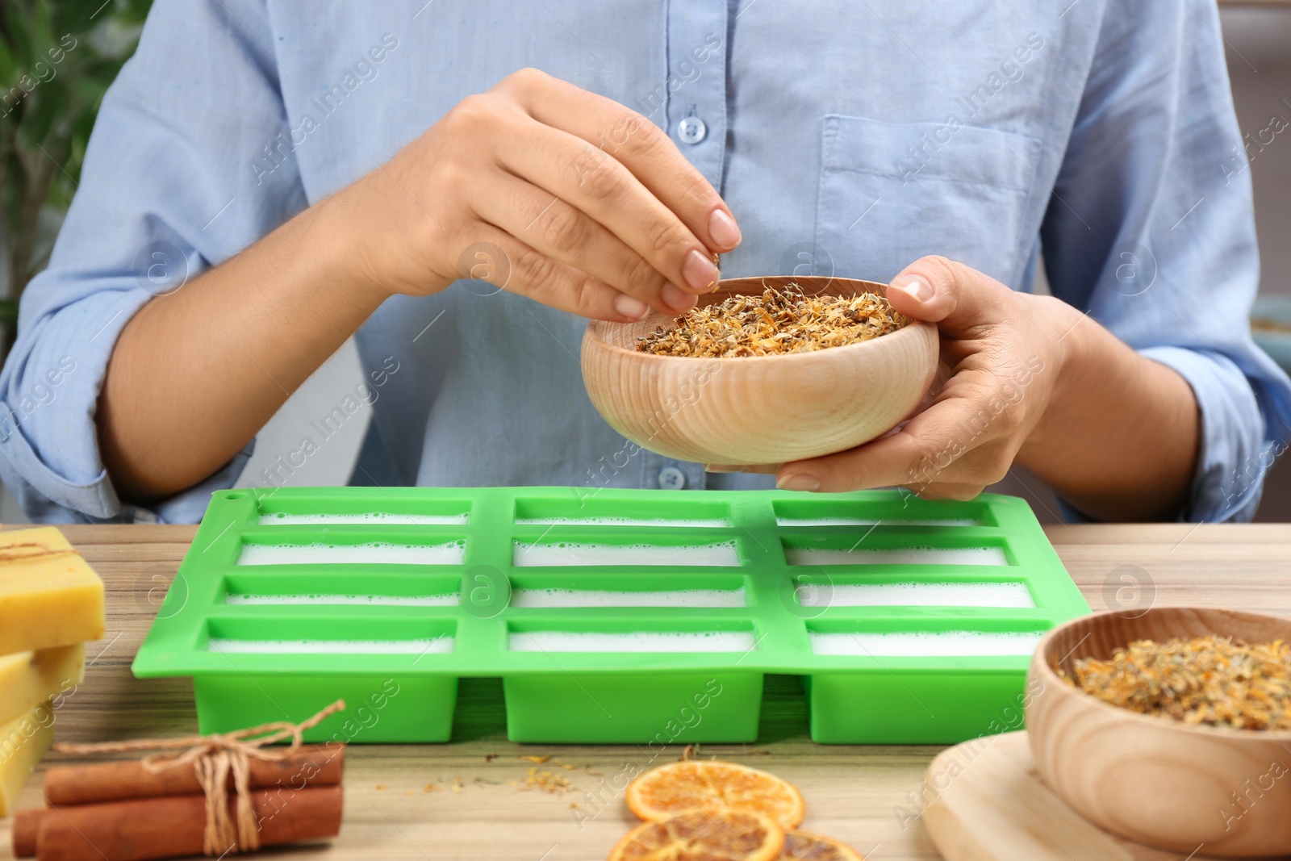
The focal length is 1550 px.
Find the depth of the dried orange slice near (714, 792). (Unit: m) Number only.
0.413
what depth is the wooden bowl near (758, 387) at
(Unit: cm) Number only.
44.7
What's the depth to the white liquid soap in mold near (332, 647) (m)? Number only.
0.454
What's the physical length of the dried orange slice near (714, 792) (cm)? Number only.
4.7
